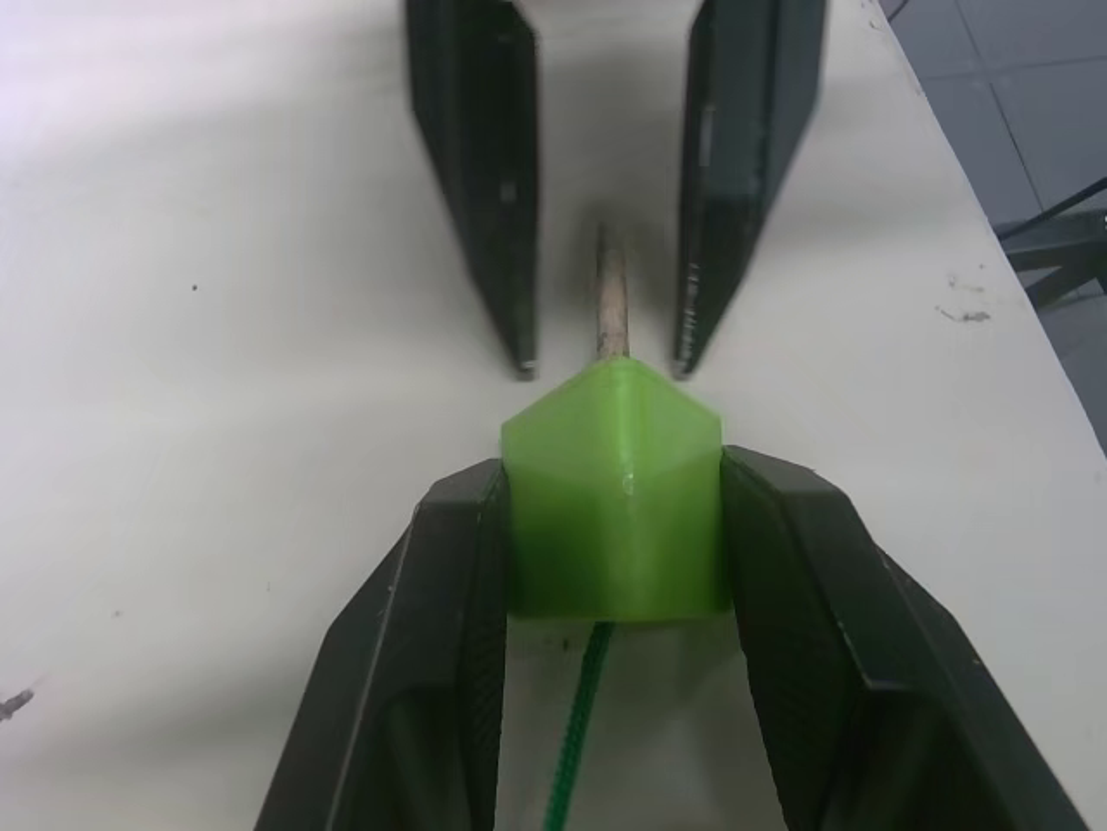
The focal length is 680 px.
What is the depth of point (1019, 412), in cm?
10.1
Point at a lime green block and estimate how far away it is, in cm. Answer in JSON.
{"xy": [609, 494], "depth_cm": 7.9}
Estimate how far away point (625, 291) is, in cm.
10.9
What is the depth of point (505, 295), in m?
0.097
